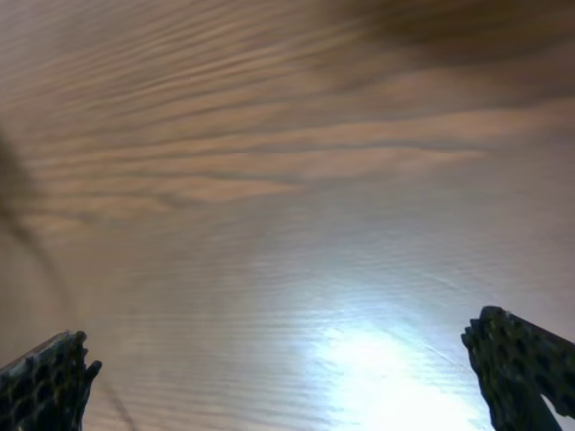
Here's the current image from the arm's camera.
The distance between the lens and the spot at pixel 500,176 is 21.0 centimeters.
Looking at the spot at pixel 98,110 and the spot at pixel 422,279, the camera sits closer to the spot at pixel 422,279.
Measured in 3D, the distance from the spot at pixel 195,382 to the spot at pixel 292,289 is 10.9 centimeters.
